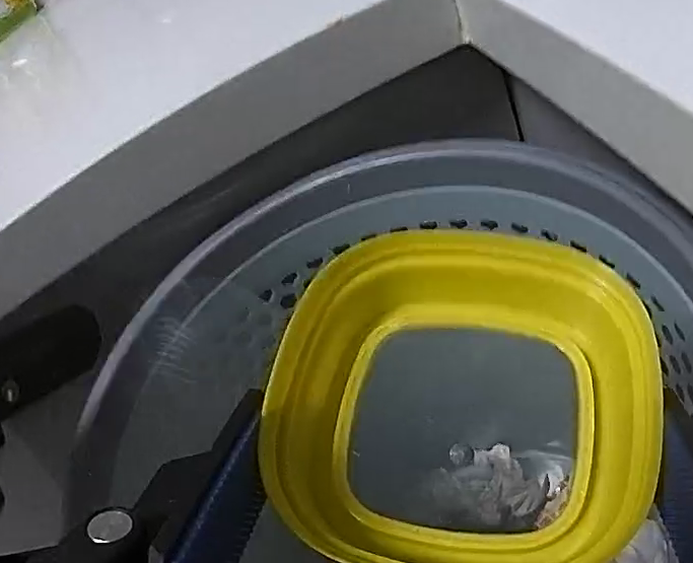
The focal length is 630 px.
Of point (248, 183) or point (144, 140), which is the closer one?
point (144, 140)

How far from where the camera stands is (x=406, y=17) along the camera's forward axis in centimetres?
24.1

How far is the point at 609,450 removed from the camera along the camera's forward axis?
10.7cm

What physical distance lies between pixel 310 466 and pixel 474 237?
2.27 inches

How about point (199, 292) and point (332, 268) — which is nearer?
point (332, 268)

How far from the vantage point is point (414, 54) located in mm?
252

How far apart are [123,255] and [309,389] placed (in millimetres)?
185

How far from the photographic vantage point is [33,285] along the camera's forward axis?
0.265 m

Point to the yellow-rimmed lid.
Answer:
(468, 417)

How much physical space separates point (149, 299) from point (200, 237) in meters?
0.038

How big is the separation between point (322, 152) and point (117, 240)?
4.01 inches

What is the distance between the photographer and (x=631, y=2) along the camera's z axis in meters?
0.167

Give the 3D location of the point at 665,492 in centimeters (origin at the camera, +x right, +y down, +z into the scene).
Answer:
(5.3, 3.7, 9.2)

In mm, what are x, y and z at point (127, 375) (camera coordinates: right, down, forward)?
(-98, 42, 263)

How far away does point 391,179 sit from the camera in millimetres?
267

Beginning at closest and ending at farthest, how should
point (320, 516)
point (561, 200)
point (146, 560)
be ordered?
point (146, 560), point (320, 516), point (561, 200)

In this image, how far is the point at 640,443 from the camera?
99 mm

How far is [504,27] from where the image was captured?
209 millimetres
